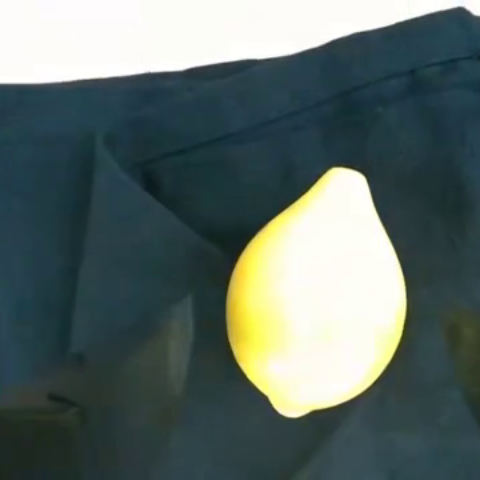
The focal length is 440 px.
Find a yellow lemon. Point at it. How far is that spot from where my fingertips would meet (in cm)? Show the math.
Where the fingertips would meet: at (330, 314), depth ~ 10.9 cm
Yellow lemon: at (318, 304), depth ~ 9.2 cm
Ahead = object depth - fingertip depth = 9.2 - 10.9 = -1.7 cm
Right of the fingertips ~ -0.4 cm
Down from the fingertips ~ -0.5 cm
Distance = sqrt(ahead**2 + right**2 + down**2) = sqrt((-1.7)**2 + (-0.4)**2 + (-0.5)**2) = 1.8 cm
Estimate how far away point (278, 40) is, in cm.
11.8
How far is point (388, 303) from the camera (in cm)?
9.6
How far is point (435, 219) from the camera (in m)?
0.112
